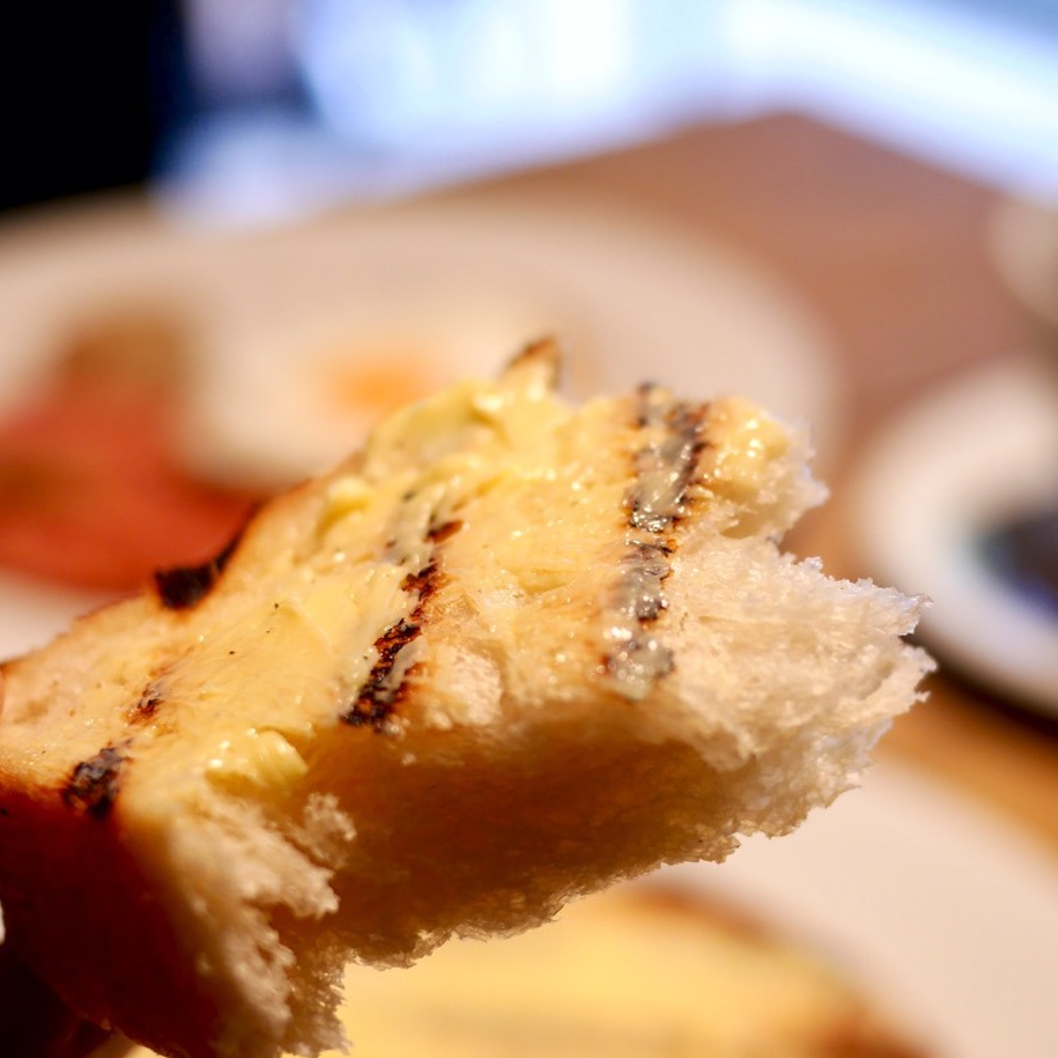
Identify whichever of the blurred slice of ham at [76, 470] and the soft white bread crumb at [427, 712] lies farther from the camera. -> blurred slice of ham
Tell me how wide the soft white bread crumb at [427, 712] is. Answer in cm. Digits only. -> 4
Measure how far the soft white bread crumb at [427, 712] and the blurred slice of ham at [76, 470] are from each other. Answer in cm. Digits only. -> 35
